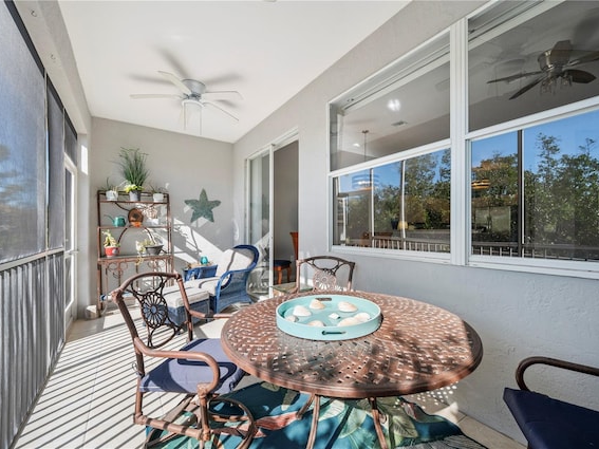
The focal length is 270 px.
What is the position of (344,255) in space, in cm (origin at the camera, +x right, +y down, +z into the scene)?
(49, 33, 288)

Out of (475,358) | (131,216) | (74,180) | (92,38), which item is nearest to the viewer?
(475,358)

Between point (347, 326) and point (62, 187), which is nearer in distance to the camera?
point (347, 326)

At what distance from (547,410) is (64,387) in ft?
10.4

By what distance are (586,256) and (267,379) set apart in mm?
1759

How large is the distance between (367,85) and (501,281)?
211 centimetres

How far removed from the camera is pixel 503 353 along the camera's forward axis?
65.8 inches

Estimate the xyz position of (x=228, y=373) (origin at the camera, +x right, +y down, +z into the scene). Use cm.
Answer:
(-38, 80, 142)

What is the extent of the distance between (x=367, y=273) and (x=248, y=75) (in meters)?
2.64

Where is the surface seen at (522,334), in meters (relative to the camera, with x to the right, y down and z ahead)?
(1.32, 0.65, 1.59)

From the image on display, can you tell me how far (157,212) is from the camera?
193 inches

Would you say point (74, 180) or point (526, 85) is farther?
point (74, 180)

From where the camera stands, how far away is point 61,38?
7.32 feet

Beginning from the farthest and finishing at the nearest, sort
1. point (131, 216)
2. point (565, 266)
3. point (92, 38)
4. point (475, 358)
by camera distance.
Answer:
point (131, 216), point (92, 38), point (565, 266), point (475, 358)

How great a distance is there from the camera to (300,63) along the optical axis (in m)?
2.96

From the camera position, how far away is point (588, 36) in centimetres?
149

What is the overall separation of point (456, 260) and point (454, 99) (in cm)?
114

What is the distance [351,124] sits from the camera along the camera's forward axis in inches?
116

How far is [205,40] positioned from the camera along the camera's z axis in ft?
8.40

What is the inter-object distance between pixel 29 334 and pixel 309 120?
3.27m

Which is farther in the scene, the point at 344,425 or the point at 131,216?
the point at 131,216

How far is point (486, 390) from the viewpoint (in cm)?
175

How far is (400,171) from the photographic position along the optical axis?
7.90 ft
